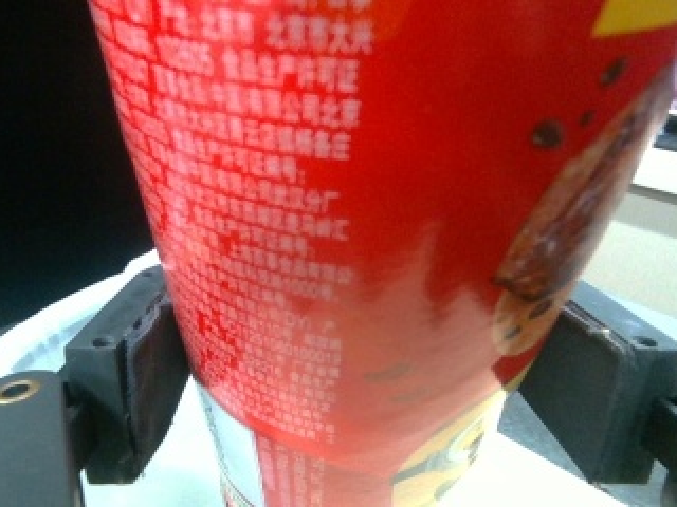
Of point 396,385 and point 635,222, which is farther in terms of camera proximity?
point 635,222

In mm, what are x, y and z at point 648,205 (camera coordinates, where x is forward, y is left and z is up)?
(1302, -835, 128)

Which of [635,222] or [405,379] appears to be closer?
[405,379]

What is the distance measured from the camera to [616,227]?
4.476 ft

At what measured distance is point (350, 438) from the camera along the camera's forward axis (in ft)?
0.21

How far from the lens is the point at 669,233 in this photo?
4.263 ft

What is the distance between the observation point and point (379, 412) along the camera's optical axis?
6.3 cm

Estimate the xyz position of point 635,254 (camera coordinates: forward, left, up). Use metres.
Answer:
(1.365, -0.840, -0.003)

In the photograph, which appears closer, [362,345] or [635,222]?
[362,345]

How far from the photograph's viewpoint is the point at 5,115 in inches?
11.36

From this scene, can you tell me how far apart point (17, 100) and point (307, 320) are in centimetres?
33.6

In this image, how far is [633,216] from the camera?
1.33 metres

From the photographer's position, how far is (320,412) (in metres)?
0.06

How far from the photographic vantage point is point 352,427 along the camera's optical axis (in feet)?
0.21

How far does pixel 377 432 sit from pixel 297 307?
2.5 cm

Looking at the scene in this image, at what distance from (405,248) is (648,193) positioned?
59.02 inches

